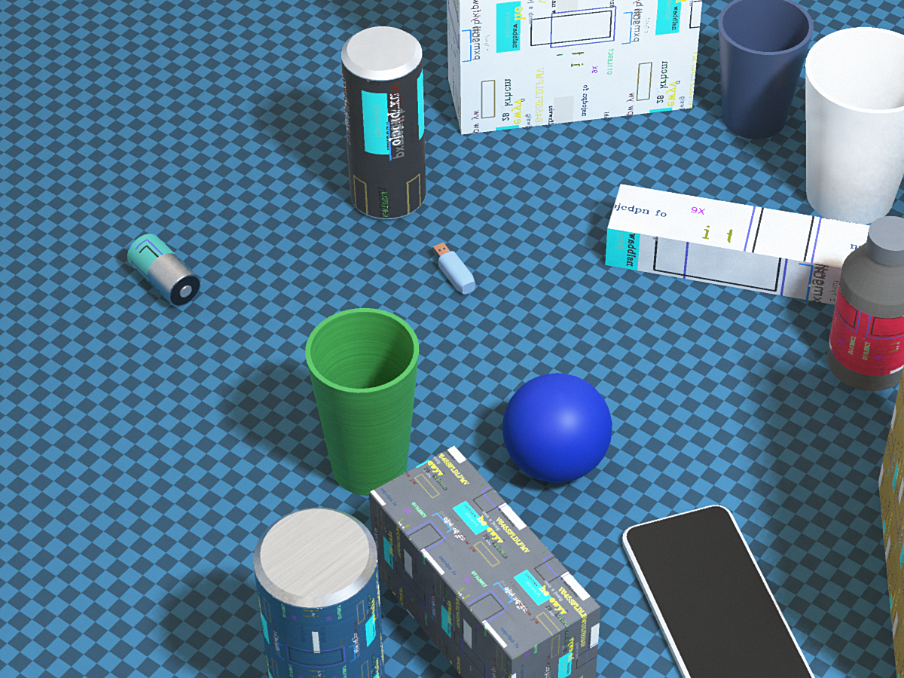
Operator: Give me the depth of the box at pixel (730, 243). Reply in plain English.
Robot: The scene depth at the box at pixel (730, 243) is 1.41 m.
Operator: For the log: distance between the cup at pixel (761, 63) and the battery at pixel (163, 270)? Reply in plain English.
Robot: Measured point to point, the cup at pixel (761, 63) and the battery at pixel (163, 270) are 0.43 m apart.
Operator: Could you tell me whether the battery at pixel (163, 270) would fit into a gap 0.05 m wide?
Robot: Yes
